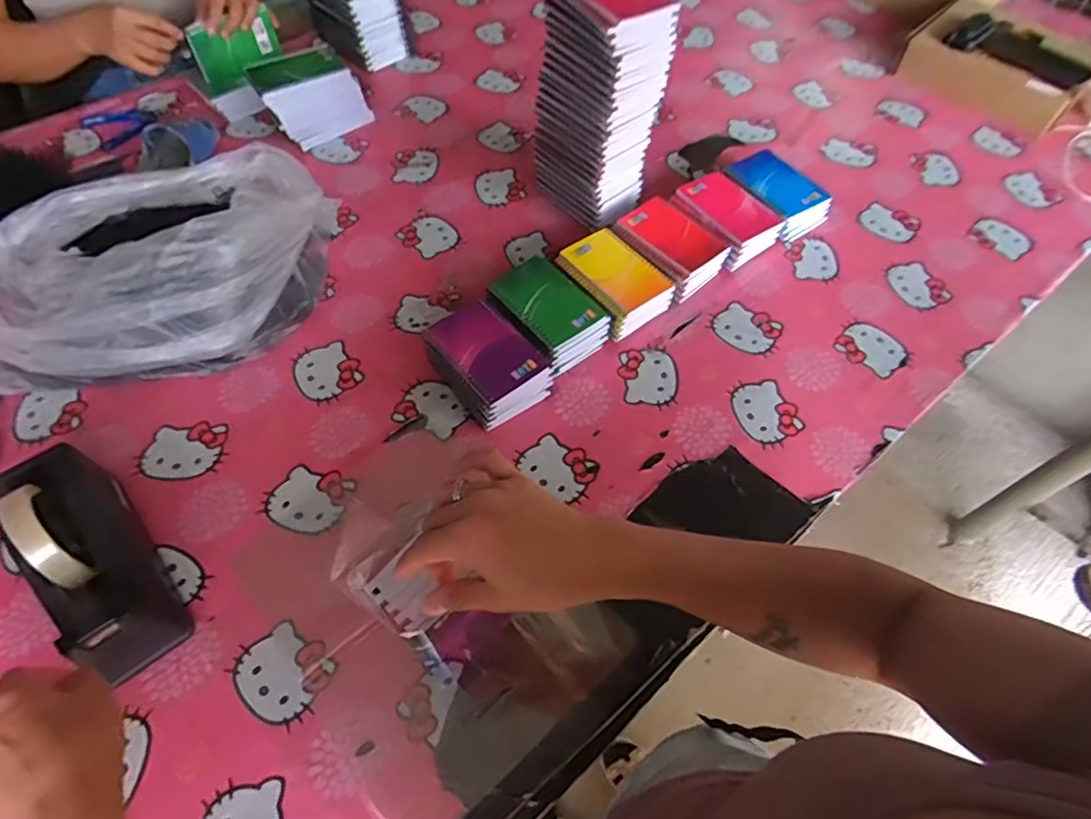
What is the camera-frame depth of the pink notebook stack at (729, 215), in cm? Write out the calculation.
Opposite edges: (702, 175), (761, 253)
Actual span across the view ~ 13.6 cm
Span in the image = sqrt((761 - 702)**2 + (253 - 175)**2) = 98 px
Focal length ~ 600 px
Distance from the camera = focal length * actual span / span in the image = 600 * 13.6 / 98 = 83.3 cm
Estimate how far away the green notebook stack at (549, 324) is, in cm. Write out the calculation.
Opposite edges: (517, 265), (590, 355)
Actual span across the view ~ 14.3 cm
Span in the image = sqrt((590 - 517)**2 + (355 - 265)**2) = 116 px
Distance from the camera = focal length * actual span / span in the image = 600 * 14.3 / 116 = 74.0 cm
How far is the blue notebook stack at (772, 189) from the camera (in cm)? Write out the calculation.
Opposite edges: (752, 152), (814, 229)
Actual span across the view ~ 14.2 cm
Span in the image = sqrt((814 - 752)**2 + (229 - 152)**2) = 99 px
Distance from the camera = focal length * actual span / span in the image = 600 * 14.2 / 99 = 86.1 cm
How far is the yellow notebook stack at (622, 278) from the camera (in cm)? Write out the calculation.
Opposite edges: (587, 236), (650, 321)
Actual span across the view ~ 13.6 cm
Span in the image = sqrt((650 - 587)**2 + (321 - 236)**2) = 106 px
Distance from the camera = focal length * actual span / span in the image = 600 * 13.6 / 106 = 77.0 cm
